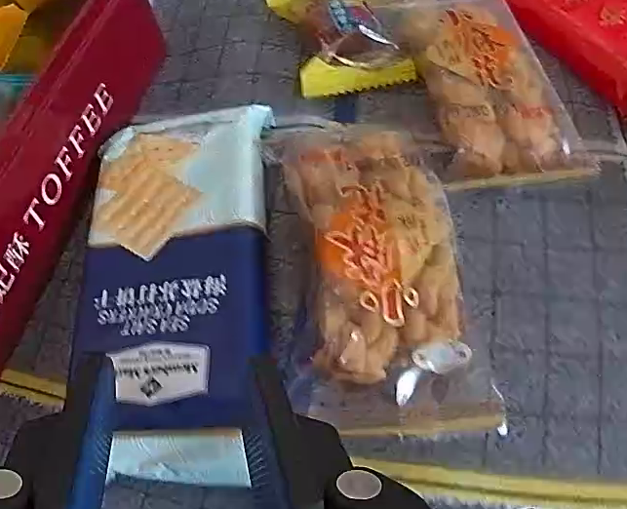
Which object, pixel 607,120 or pixel 109,303, has more distance to the camera?
(a) pixel 109,303
(b) pixel 607,120
=> b
Compare the depth of pixel 387,223 and pixel 119,19; which is closer to the camera?
(a) pixel 387,223
(b) pixel 119,19
=> a
Now find how far pixel 387,223 is from pixel 443,85.
(a) 6 cm
(b) 3 cm
=> a
Give me the depth of pixel 263,139.
(a) 60 cm
(b) 19 cm
(c) 34 cm
(d) 11 cm
=> b
Could you estimate how far pixel 443,85 is from the camera?
(a) 12 cm
(b) 29 cm
(c) 19 cm
=> c
Guess how far pixel 551,95 is from the lens.
(a) 9 cm
(b) 18 cm
(c) 38 cm
=> b
